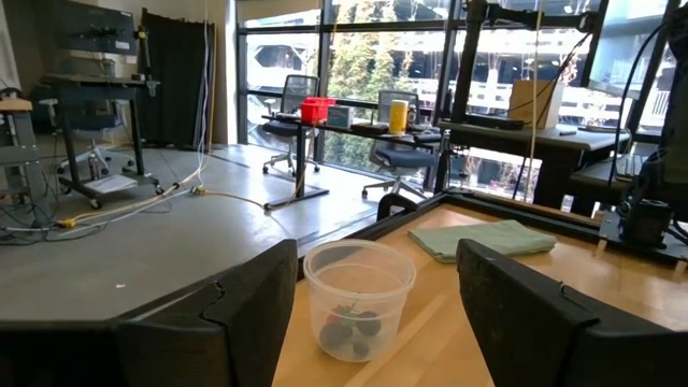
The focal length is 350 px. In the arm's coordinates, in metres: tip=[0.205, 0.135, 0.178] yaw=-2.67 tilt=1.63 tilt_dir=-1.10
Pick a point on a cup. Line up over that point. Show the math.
Cup: at (358, 296)
Where the gripper would land: below the picture
Offset right in the picture ≈ 0.009 m
Offset up in the picture ≈ 0.152 m
Picture right, in the arm's axes = (cos(yaw), sin(yaw)) = (cos(-2.67), sin(-2.67)) = (-0.891, -0.454)
Picture up, in the arm's axes = (-sin(yaw), cos(yaw)) = (0.454, -0.891)
Move = offset right × picture right + offset up × picture up = 0.009 × (-0.891, -0.454) + 0.152 × (0.454, -0.891) = (0.061, -0.140) m
Target = tip + move = (0.205, 0.135) + (0.061, -0.140) = (0.266, -0.005) m
Distance to move = √(0.061² + (-0.140)²) = 0.153 m
Lined up before moving (within 0.02 m)? 0.153 ≥ 0.02, so no
